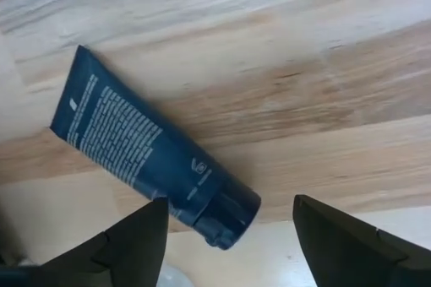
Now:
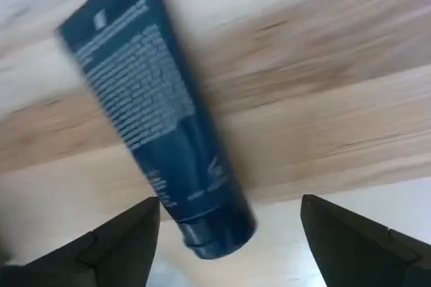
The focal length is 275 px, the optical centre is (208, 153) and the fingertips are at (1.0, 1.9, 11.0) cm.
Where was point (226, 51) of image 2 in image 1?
[248, 92]
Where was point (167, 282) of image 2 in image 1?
out of view
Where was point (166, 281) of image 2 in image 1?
[174, 286]
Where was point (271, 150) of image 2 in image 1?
[275, 177]
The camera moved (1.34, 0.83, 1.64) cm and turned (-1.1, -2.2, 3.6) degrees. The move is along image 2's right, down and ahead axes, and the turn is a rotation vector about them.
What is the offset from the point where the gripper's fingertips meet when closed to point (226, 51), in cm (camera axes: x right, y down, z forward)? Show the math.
Match in image 1: (248, 92)
Lens distortion: small
With the camera's turn undone = (248, 92) rotated by (1.1, 2.2, -3.6) degrees = (255, 83)
Parallax in y = 83 - 51 = 32 px
Pixels from centre = 83 - 153 = -70 px
Depth = (focal length · move down - pixels from centre · move ahead) / parallax = (275 · 0.83 - (-70) · 1.64) / 32 = (228.25 - (-114.8)) / 32 = 343.05 / 32 = 10.7 cm
Right of the camera = (x - centre x) · depth / focal length = (226 - 208) · 10.7 / 275 = 0.7 cm
Down from the camera = (y - centre y) · depth / focal length = (51 - 153) · 10.7 / 275 = -4.0 cm
From the fingertips = (right, down, depth) - fingertips = (0.7, -4.0, 10.7) - (1.0, 1.9, 11.0) = (-0.3, -5.9, -0.3) cm
Between the fingers? no
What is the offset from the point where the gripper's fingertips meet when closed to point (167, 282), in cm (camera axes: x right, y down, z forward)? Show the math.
Match in image 1: out of view, so can't triangulate
Depth ≈ 16.0 cm
Right of the camera = (x - centre x) · depth / focal length = (167 - 208) · 16.0 / 275 = -2.4 cm
Down from the camera = (y - centre y) · depth / focal length = (282 - 153) · 16.0 / 275 = 7.5 cm
From the fingertips = (right, down, depth) - fingertips = (-2.4, 7.5, 16.0) - (1.0, 1.9, 11.0) = (-3.4, 5.6, 5.0) cm
Between the fingers? no
